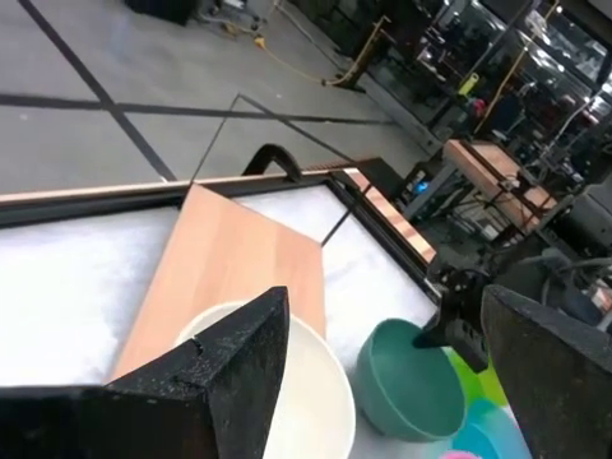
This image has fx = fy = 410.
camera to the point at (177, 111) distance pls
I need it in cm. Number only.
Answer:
232.2
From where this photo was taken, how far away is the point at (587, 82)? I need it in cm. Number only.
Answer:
317.7
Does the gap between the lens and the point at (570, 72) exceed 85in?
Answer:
yep
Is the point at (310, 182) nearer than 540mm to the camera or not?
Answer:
nope
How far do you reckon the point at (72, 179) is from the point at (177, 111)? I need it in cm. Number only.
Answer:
88.2
